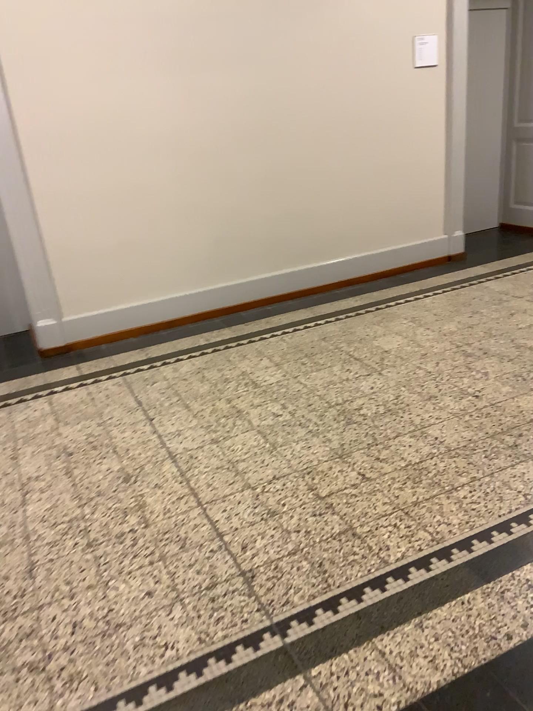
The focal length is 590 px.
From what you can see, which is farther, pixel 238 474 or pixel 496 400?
pixel 496 400

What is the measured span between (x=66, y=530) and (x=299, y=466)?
914 millimetres

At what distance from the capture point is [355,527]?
6.60ft

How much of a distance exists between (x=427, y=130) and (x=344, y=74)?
87 centimetres

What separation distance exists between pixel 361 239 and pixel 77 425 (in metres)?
2.76

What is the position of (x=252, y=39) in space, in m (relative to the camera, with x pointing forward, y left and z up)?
(3.88, 0.08, 2.03)

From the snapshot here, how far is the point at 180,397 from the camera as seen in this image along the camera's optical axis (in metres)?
3.08

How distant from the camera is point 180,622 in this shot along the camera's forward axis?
1701 millimetres

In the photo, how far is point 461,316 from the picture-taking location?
3785 mm

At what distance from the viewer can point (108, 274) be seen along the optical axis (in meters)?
3.95

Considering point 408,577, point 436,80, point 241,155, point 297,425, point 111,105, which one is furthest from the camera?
point 436,80

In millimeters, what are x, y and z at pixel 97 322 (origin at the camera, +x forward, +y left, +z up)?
(3973, 1131, 172)

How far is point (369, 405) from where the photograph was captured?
282 cm

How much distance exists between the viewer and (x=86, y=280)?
3.89 meters

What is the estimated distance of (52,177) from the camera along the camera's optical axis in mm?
3617

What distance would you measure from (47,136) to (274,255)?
174 centimetres

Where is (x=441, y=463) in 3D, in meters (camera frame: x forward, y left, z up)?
(2.31, -0.69, -0.45)

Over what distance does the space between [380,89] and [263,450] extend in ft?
10.2

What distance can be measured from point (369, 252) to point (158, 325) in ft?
5.93

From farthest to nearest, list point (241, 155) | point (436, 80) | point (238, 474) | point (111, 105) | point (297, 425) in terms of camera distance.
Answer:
point (436, 80) > point (241, 155) > point (111, 105) > point (297, 425) > point (238, 474)

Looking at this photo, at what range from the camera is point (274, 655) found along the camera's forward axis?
1558mm

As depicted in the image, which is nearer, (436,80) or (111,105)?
(111,105)

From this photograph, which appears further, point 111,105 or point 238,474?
point 111,105
